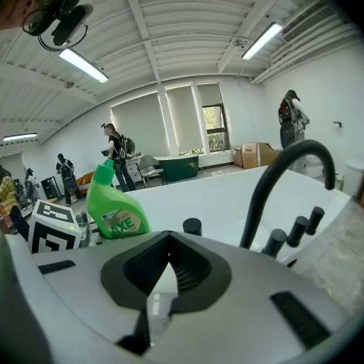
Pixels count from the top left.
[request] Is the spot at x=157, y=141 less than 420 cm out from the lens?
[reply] yes
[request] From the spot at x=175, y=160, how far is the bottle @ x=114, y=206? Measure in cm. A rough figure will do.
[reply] 230 cm
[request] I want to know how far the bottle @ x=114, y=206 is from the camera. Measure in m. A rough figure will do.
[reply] 0.14 m
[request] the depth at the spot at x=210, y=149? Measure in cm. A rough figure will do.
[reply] 321 cm
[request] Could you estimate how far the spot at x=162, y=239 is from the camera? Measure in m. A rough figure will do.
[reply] 0.09 m
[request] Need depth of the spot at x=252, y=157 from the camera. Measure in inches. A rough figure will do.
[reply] 82 in
